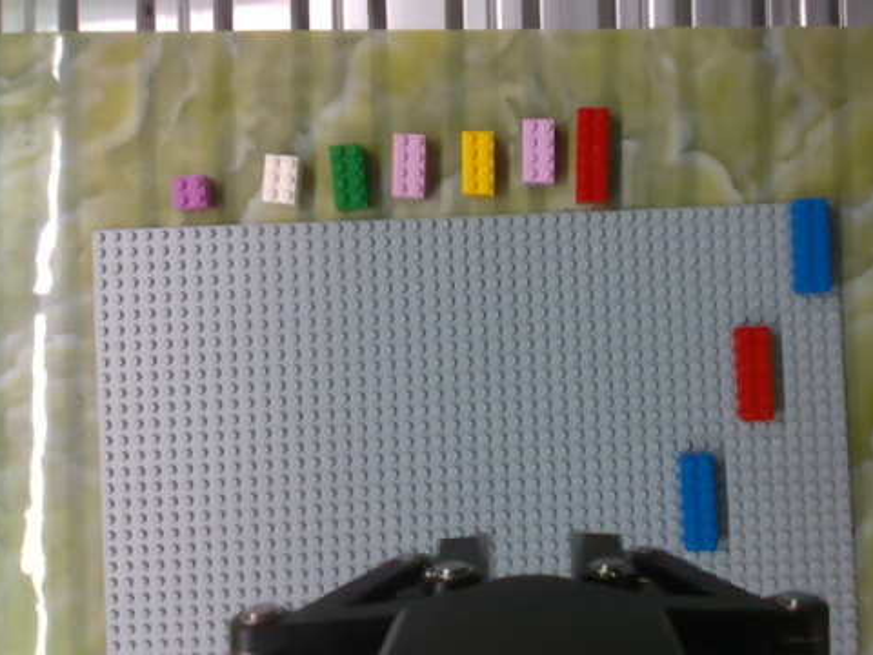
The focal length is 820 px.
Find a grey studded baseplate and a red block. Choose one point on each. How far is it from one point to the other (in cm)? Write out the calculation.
Grey studded baseplate: at (390, 384), depth ≈ 41.6 cm
Red block: at (753, 337), depth ≈ 41.0 cm
Difference in the image plane ≈ 18.4 cm
Depth difference = 41.6 - 41.0 = 0.6 cm
Distance = √(difference in the image plane² + depth difference²) = √(18.4² + 0.6²) = 18.4 cm
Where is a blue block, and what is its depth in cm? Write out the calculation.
Pixel: (810, 210)
Edge pixels: (810, 199), (813, 293)
Apparent size = √((813 - 810)² + (293 - 199)²) = 94 px
Actual size ≈ 4.8 cm
Depth = focal length · actual size / apparent size = 820 · 4.8 / 94 = 41.9 cm
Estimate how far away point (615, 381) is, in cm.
41.9
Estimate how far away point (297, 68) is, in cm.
42.2
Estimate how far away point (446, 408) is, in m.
0.417
